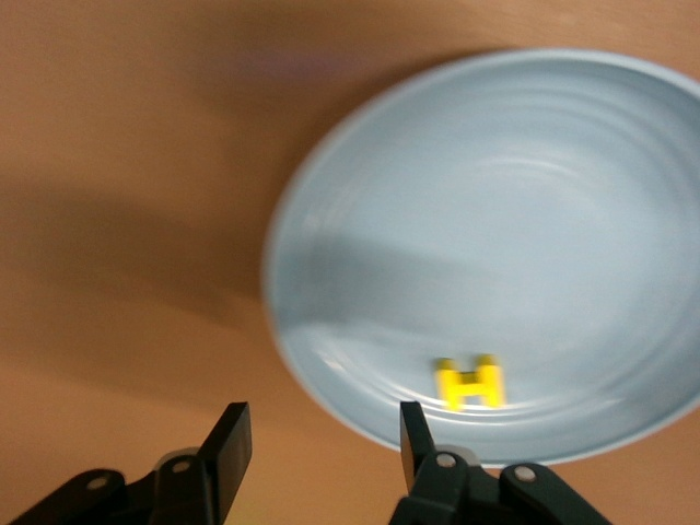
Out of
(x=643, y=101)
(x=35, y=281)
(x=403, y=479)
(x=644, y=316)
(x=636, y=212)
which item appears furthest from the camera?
(x=403, y=479)

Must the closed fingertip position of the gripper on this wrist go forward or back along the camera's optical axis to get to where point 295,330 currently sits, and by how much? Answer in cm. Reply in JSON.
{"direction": "forward", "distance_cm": 3.2}

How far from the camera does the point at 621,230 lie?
0.558 ft

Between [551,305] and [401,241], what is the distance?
0.246 ft

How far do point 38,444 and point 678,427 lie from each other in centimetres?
40.8

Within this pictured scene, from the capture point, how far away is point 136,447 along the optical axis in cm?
28.9

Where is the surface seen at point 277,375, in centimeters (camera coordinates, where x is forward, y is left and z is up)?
(23.8, 4.2, -6.3)

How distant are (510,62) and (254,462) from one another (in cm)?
27.1

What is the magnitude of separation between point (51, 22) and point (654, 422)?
30.1 centimetres

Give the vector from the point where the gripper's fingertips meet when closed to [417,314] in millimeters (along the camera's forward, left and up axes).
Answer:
(37, -42, 36)

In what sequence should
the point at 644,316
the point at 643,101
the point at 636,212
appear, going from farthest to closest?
the point at 644,316, the point at 636,212, the point at 643,101

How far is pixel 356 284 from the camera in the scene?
0.643 ft

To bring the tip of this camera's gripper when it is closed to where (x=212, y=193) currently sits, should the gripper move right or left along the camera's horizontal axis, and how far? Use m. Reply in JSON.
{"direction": "left", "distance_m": 0.051}

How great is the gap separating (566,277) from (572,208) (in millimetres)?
32

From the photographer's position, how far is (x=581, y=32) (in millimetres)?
141

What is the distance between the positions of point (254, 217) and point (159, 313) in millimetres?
83

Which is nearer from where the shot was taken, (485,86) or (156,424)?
(485,86)

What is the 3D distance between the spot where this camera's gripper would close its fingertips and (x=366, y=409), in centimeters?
5.9

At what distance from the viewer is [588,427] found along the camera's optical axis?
8.15 inches

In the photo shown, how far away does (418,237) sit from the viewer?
0.597 ft

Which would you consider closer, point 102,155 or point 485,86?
point 485,86

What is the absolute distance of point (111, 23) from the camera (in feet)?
0.515

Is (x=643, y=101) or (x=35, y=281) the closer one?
(x=643, y=101)

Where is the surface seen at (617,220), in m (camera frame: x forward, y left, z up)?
(0.168, -0.106, 0.018)

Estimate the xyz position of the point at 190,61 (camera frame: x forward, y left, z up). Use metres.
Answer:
(0.161, 0.062, 0.077)

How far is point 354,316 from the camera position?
20.4 cm

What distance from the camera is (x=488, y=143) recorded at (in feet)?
0.522
